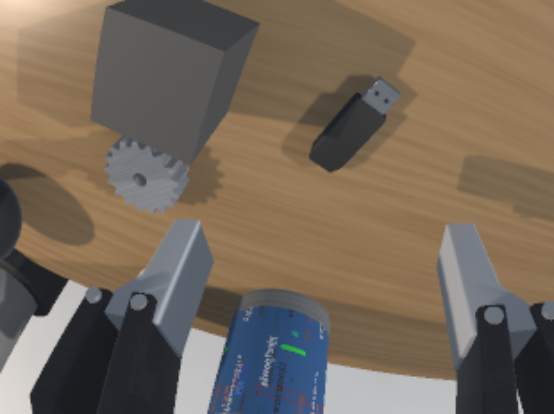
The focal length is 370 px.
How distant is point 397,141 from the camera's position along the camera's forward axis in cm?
16.2

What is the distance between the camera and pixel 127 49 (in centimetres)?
11.0

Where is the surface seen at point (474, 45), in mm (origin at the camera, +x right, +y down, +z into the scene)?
(79, -66, 126)

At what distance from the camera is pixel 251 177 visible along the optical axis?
0.19 meters

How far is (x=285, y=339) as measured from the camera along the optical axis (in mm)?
215

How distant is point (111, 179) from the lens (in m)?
0.19

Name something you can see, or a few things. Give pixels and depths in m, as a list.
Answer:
- bottle (268, 400): 0.184 m
- block (168, 70): 0.113 m
- plug (352, 125): 0.153 m
- gear (156, 172): 0.180 m

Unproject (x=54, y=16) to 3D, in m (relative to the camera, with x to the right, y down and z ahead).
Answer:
(-0.119, -0.092, 0.152)

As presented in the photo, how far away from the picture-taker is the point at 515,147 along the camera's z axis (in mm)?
150

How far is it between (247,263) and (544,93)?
0.19 meters

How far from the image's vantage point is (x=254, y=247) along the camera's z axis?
223 mm

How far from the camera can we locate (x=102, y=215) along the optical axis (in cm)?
23.3
